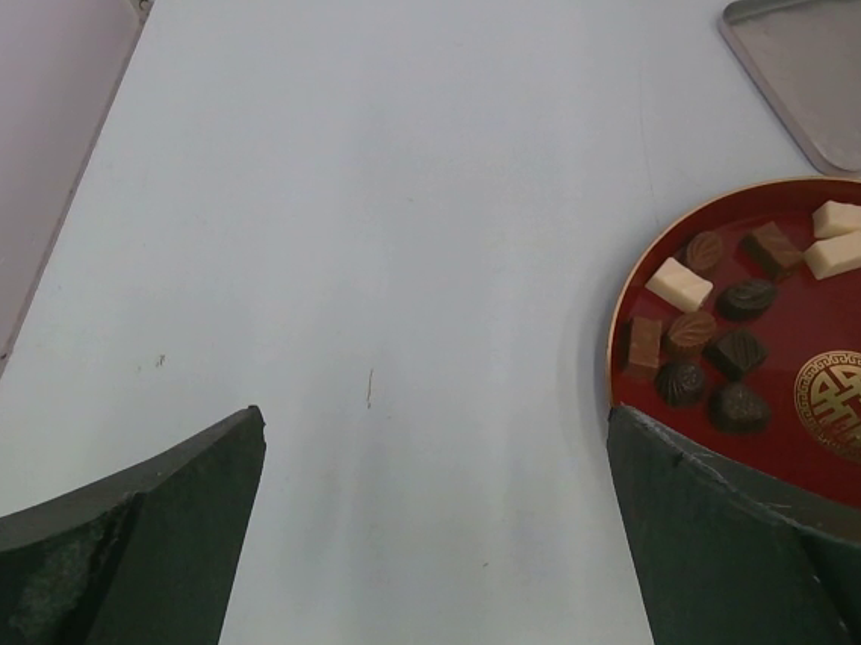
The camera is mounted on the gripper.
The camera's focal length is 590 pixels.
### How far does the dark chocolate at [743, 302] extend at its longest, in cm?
Approximately 3.7cm

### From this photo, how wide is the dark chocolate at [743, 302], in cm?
Approximately 2.5cm

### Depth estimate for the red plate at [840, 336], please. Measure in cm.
Approximately 36.4cm

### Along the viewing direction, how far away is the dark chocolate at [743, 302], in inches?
Approximately 14.3in

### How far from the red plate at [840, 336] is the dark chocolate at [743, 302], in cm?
Approximately 6.5cm

